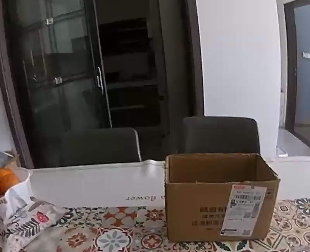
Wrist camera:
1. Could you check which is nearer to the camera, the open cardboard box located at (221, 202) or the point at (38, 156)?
The open cardboard box located at (221, 202)
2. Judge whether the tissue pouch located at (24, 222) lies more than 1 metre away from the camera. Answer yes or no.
No
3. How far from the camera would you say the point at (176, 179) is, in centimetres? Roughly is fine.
Around 59 centimetres
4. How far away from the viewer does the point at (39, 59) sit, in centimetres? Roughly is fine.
Around 174 centimetres
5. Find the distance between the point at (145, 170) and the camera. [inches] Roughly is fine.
Around 33 inches
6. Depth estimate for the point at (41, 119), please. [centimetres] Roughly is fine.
Around 189 centimetres
